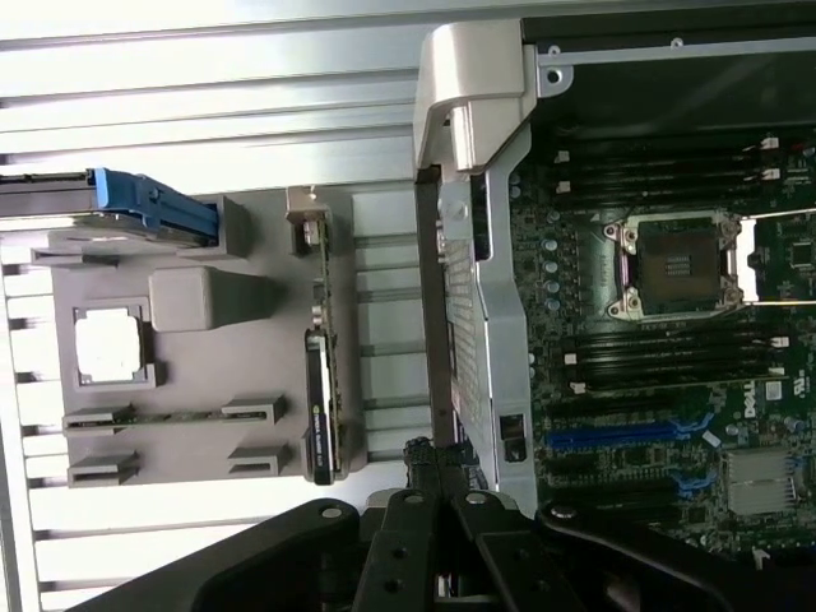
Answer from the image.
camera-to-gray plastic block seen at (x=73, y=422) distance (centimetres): 34.3
